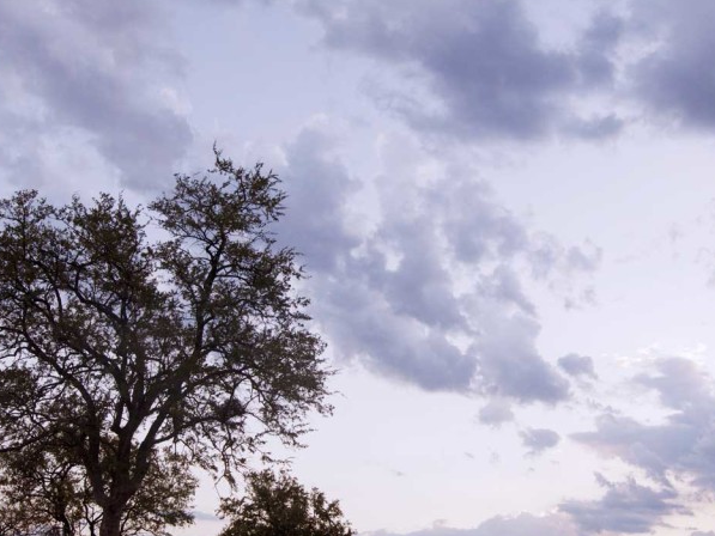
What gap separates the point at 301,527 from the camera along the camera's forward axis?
53501mm

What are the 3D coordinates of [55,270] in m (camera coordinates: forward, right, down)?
(26.22, -9.24, 0.13)

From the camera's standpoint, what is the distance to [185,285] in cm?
2695

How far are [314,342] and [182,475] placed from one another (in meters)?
9.03

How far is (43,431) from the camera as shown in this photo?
26.0m

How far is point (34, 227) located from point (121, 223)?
248 cm

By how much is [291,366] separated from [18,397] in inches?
321

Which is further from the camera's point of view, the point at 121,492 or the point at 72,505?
the point at 72,505

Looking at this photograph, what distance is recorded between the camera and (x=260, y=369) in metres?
26.4

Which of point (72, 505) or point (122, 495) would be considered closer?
point (122, 495)

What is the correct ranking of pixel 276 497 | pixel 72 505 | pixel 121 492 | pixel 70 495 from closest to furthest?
pixel 121 492 < pixel 70 495 < pixel 72 505 < pixel 276 497

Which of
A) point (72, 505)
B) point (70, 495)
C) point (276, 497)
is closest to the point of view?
point (70, 495)

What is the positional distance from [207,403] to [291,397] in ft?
8.83

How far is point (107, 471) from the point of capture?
2578 cm

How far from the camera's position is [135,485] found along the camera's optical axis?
1010 inches

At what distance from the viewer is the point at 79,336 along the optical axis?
25.8 meters

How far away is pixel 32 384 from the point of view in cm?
2608

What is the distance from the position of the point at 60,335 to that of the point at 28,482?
606 cm

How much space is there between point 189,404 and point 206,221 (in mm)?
5888

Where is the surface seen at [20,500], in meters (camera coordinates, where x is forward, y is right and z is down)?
(30.22, -11.95, 8.38)

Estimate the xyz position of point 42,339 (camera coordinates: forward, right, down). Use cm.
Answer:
(2623, -966, 224)

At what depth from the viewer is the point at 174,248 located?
26754mm

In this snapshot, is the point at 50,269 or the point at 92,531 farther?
the point at 92,531
